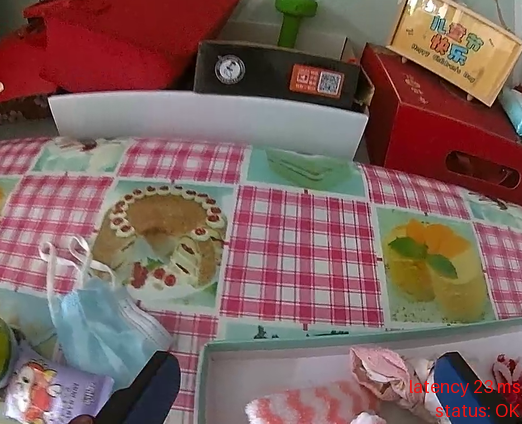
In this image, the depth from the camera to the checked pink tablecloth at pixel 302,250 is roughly 26.2 centimeters.
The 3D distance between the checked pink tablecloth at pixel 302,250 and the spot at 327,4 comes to 49.3 centimeters.
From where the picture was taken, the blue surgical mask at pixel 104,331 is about 18.8 centimeters away.
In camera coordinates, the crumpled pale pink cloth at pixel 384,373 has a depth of 16.0 centimeters.
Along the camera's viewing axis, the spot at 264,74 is 33.6 centimeters out.
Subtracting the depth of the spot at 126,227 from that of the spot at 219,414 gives -9.1 centimeters.
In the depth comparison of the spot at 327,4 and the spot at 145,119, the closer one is the spot at 145,119.
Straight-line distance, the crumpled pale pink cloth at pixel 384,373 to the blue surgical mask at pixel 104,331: 17.8 centimeters.
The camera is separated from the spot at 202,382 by 16.6 centimeters.
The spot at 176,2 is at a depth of 38.3 centimeters.
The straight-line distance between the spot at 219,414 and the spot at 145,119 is 32.5 centimeters.
